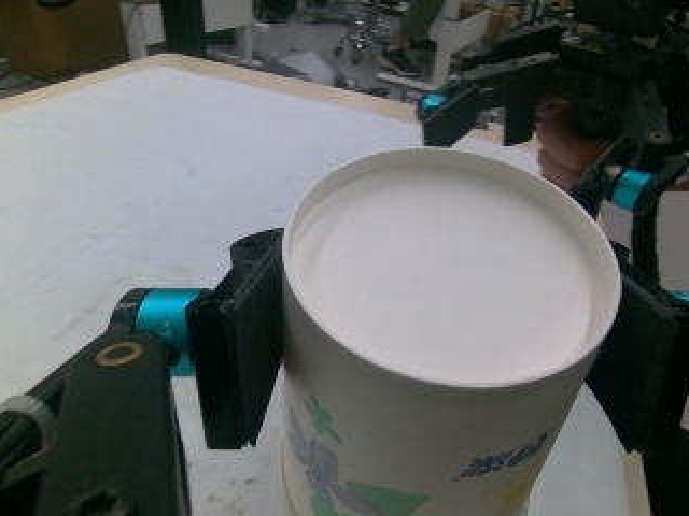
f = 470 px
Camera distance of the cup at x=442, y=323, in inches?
Looks like 3.0 in.
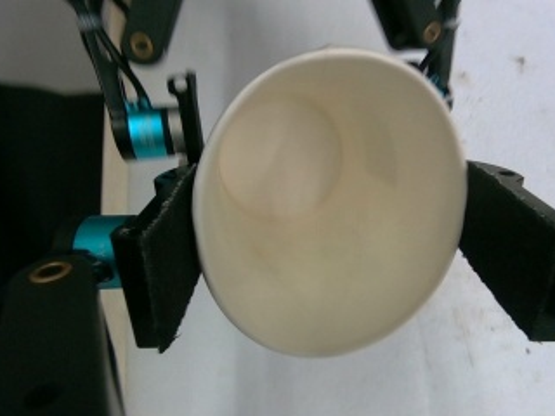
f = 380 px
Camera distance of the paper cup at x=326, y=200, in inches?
Looks like 5.2 in.
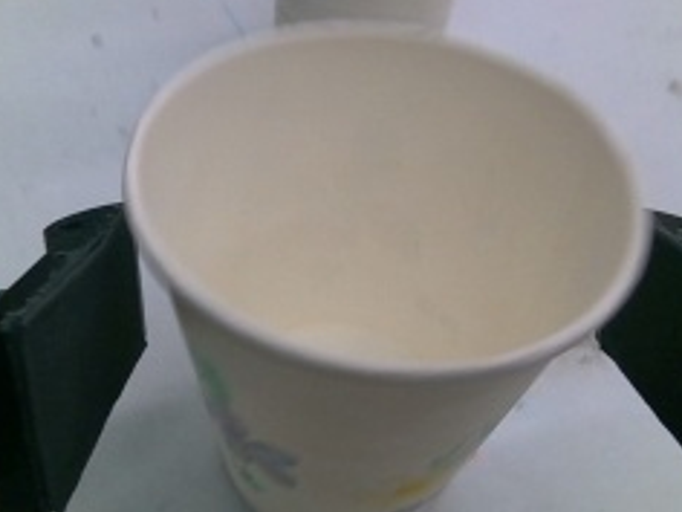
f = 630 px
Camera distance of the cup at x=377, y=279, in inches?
Looks like 5.7 in.
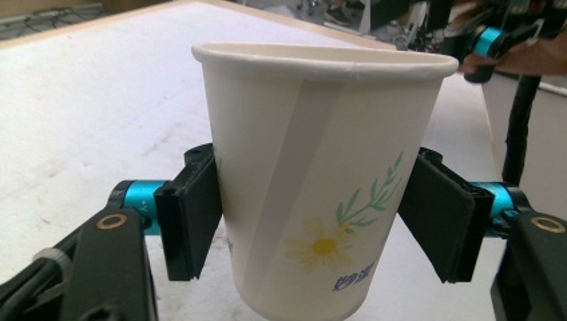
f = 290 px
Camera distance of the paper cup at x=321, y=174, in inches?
Looks like 2.6 in.
